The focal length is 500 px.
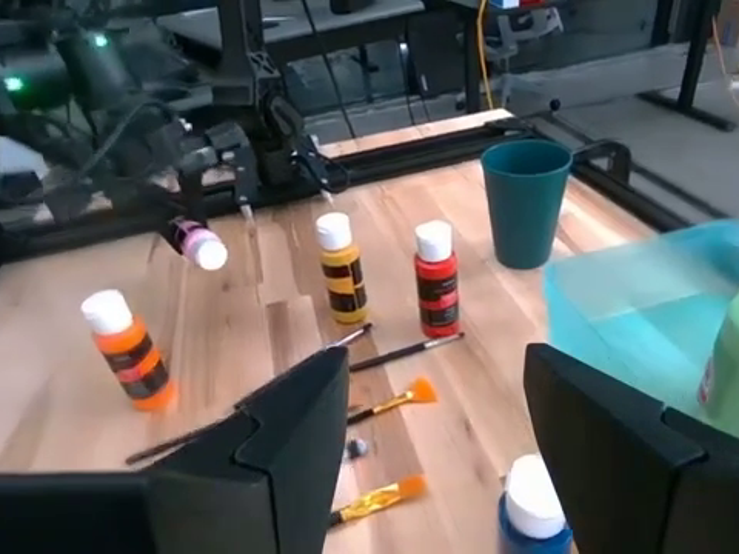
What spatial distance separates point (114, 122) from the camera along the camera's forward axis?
399mm

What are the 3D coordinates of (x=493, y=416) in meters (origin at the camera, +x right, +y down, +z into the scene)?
(0.089, 0.099, 0.350)

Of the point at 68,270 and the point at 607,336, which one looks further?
the point at 68,270

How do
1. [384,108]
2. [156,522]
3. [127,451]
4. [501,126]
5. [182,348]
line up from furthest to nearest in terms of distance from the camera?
[384,108] > [501,126] > [182,348] > [127,451] > [156,522]

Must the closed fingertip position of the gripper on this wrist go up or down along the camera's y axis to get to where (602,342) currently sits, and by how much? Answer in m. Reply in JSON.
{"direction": "down", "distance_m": 0.023}

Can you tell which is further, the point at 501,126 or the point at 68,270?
the point at 501,126

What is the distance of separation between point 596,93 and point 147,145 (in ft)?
12.150

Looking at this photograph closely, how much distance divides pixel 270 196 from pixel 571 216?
1.253ft

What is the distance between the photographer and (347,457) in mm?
341

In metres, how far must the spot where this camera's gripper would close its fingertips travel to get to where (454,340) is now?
0.318

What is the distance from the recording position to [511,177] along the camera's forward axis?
0.422 metres

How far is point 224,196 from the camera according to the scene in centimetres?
67.4

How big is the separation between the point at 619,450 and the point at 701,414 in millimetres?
225

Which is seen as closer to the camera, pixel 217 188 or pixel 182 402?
pixel 182 402

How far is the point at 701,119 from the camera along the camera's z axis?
9.333 feet

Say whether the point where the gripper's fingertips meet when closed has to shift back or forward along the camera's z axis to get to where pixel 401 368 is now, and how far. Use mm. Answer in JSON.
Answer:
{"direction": "forward", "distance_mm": 293}

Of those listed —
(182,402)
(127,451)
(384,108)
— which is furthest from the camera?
(384,108)

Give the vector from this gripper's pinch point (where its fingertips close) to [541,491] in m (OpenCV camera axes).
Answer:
(0.053, 0.069, 0.090)

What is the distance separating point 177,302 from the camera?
0.525 meters

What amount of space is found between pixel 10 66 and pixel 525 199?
16.05 inches

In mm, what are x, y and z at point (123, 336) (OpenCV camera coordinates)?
(-176, 43, 368)

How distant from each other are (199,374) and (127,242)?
30.3cm

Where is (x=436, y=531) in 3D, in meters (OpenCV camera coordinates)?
(0.040, 0.151, 0.291)

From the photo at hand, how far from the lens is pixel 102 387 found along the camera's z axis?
1.425ft

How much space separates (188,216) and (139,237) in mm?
186

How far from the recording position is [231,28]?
0.515 metres

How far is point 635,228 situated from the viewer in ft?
1.691
